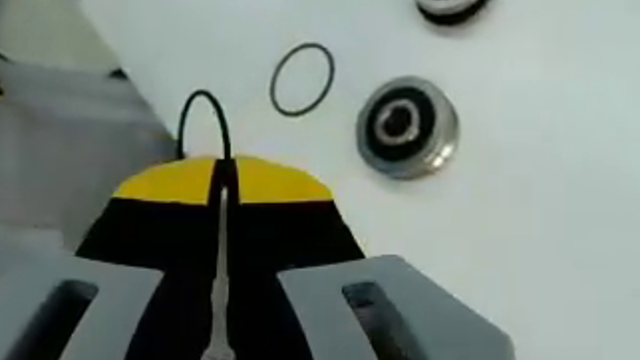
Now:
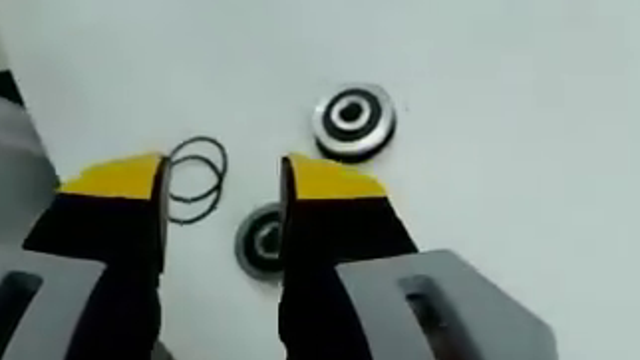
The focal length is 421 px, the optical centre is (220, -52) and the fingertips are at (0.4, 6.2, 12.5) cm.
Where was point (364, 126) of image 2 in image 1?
out of view
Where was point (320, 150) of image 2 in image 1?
[423, 14]
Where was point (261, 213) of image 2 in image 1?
[381, 94]
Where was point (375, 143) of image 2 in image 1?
out of view
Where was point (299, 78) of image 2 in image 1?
out of view
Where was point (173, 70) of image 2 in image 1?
out of view
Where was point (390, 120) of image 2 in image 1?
out of view
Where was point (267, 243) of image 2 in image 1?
[391, 127]
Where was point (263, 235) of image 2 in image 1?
[384, 119]
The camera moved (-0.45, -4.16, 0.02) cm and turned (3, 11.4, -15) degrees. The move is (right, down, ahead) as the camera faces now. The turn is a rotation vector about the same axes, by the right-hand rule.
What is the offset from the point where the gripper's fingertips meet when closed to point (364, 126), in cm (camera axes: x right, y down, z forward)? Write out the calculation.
Same point in image 1: out of view, so can't triangulate
Depth ≈ 18.4 cm
Right of the camera ≈ 7.1 cm
Down from the camera ≈ 8.7 cm
Offset = (right, down, depth) - fingertips = (7.1, 8.7, 18.4) - (0.4, 6.2, 12.5) = (6.7, 2.5, 5.9) cm
Would the fingertips close on that exact spot? no
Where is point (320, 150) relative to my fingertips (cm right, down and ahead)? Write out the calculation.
Same point in image 1: (423, 14)
Lens distortion: too large to triangulate
Depth ≈ 19.6 cm
Right of the camera ≈ 5.2 cm
Down from the camera ≈ 10.4 cm
Offset = (right, down, depth) - fingertips = (5.2, 10.4, 19.6) - (0.4, 6.2, 12.5) = (4.8, 4.2, 7.1) cm
Would the fingertips close on that exact spot? no
